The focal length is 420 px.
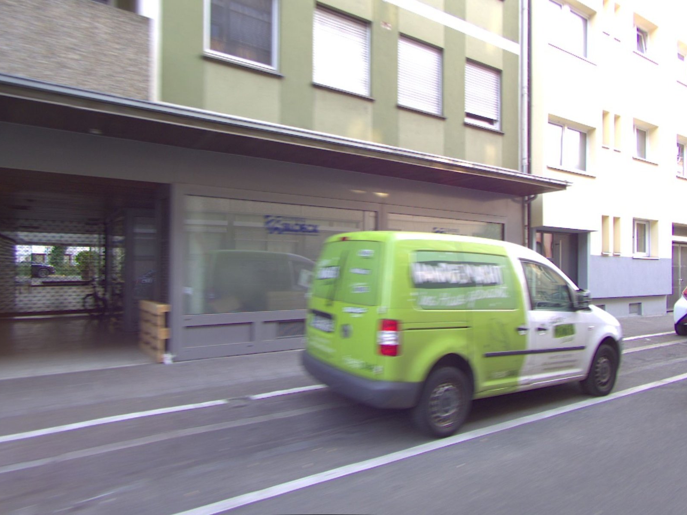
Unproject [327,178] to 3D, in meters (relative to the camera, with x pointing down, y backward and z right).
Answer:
(-1.33, -7.43, -0.29)

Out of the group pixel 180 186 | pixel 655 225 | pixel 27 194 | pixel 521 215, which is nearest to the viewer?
pixel 180 186

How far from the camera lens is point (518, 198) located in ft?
34.2

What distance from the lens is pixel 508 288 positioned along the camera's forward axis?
4393 millimetres

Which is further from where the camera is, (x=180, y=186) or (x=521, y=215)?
(x=521, y=215)

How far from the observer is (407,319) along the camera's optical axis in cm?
367

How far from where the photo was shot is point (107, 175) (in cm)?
589

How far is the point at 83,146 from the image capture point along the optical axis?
5409 mm

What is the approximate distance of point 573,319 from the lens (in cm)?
496

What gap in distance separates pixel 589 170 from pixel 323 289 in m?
10.3

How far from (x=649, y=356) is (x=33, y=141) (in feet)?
32.1

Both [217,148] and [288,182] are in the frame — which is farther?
[288,182]

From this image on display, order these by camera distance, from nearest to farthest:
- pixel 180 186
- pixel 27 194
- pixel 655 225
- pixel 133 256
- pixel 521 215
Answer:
pixel 180 186 → pixel 27 194 → pixel 133 256 → pixel 521 215 → pixel 655 225

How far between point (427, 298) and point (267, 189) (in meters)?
3.91

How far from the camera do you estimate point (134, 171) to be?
224 inches

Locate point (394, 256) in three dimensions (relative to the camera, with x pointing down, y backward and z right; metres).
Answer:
(-0.01, -3.76, 0.45)

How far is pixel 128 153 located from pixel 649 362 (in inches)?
333

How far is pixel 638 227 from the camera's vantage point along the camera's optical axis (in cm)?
1434

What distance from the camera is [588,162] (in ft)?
38.1

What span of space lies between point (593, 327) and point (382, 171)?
4346 mm

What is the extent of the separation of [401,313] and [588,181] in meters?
10.2

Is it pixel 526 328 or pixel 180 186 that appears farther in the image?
pixel 180 186

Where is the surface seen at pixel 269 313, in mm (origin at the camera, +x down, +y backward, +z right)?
(864, -6807, -1206)
